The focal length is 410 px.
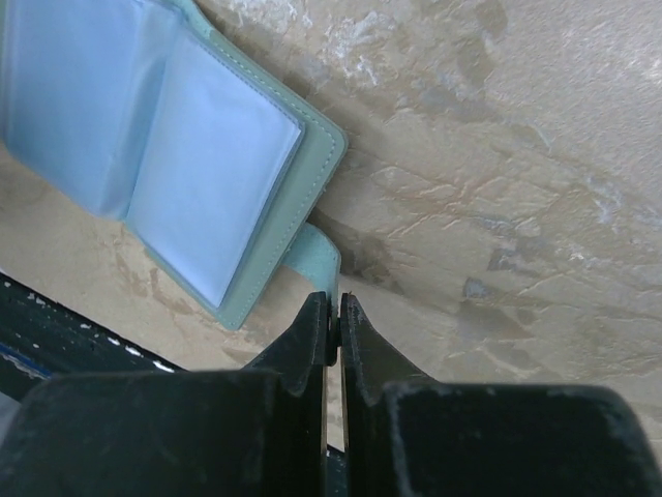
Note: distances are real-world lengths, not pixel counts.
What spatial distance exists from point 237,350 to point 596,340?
6.32 inches

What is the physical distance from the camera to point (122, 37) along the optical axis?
0.449 feet

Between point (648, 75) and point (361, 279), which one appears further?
point (361, 279)

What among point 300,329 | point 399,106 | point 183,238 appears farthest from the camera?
point 183,238

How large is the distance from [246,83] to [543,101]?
0.294 feet

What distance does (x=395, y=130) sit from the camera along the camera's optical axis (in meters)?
0.14

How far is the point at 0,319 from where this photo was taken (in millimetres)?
264

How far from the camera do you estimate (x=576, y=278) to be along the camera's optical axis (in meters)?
0.14

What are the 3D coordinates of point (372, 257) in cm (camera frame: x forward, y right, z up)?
(16.1, 1.3, -0.1)

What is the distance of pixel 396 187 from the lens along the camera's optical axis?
0.480ft

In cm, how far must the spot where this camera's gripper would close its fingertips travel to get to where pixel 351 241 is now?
2.7

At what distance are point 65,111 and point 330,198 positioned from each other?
0.11 m

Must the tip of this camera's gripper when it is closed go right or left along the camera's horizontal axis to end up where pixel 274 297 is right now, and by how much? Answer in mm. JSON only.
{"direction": "left", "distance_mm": 28}

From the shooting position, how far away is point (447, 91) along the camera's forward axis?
12.8 cm

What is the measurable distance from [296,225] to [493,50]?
0.08 m

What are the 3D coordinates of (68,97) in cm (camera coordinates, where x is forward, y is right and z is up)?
(15.5, -10.4, 6.0)

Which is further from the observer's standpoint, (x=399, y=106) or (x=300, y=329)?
(x=399, y=106)

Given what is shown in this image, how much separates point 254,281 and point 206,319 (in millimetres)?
65

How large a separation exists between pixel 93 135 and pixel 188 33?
60 millimetres

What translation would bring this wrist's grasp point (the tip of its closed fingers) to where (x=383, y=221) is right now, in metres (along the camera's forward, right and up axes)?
(0.004, 0.018, 0.031)

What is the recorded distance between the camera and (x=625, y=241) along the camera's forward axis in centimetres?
13.0

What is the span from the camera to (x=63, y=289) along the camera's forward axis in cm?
23.4

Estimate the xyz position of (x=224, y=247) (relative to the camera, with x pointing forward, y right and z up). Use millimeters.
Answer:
(151, -42, 3)

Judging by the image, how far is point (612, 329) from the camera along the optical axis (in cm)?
14.3

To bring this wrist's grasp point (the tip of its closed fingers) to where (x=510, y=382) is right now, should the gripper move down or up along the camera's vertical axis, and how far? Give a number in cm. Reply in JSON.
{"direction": "down", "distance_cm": 3.5}

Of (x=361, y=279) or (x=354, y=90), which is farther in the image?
(x=361, y=279)

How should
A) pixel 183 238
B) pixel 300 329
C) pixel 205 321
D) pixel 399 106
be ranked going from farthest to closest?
1. pixel 205 321
2. pixel 183 238
3. pixel 399 106
4. pixel 300 329
